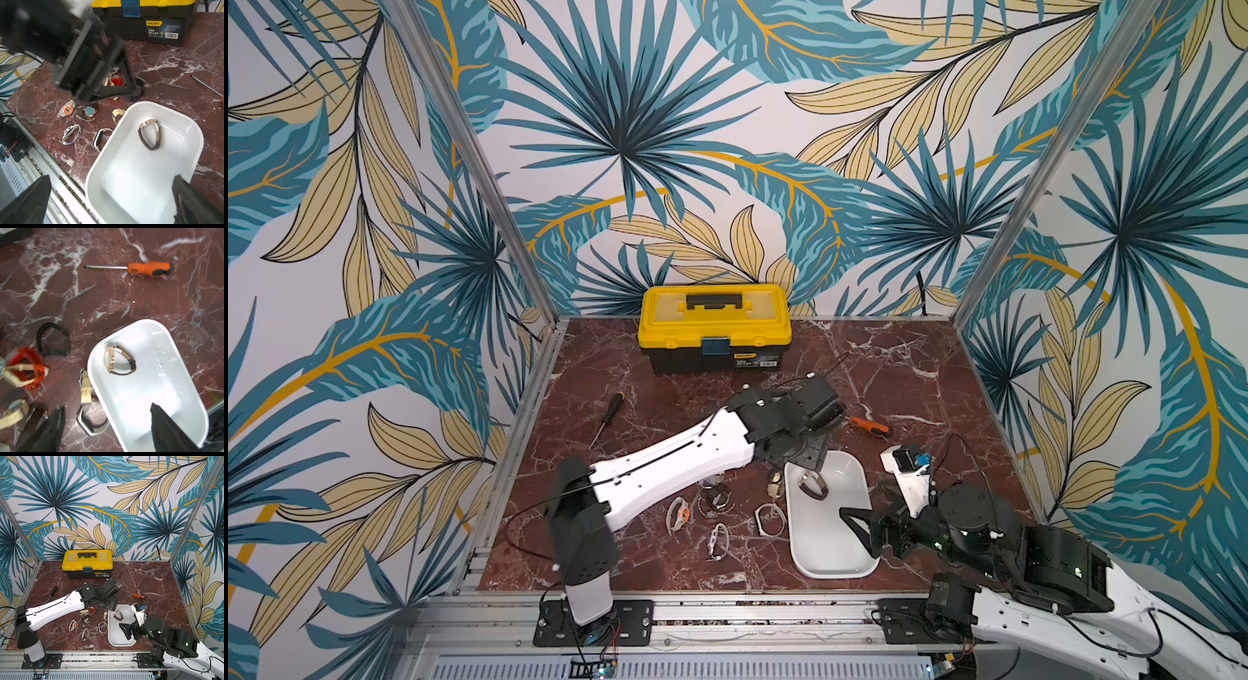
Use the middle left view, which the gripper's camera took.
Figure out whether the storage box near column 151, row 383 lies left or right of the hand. right
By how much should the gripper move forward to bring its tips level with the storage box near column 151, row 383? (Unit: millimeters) 150 millimeters
